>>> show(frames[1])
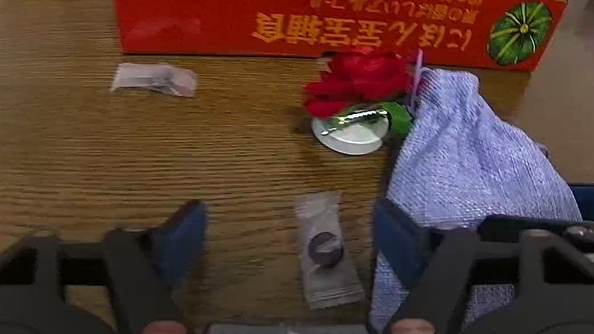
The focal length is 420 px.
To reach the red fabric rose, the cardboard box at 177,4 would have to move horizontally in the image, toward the right.
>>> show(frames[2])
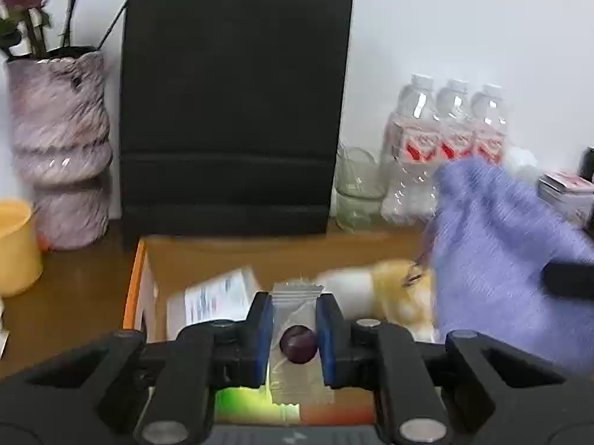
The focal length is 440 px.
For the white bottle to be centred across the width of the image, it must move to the left.
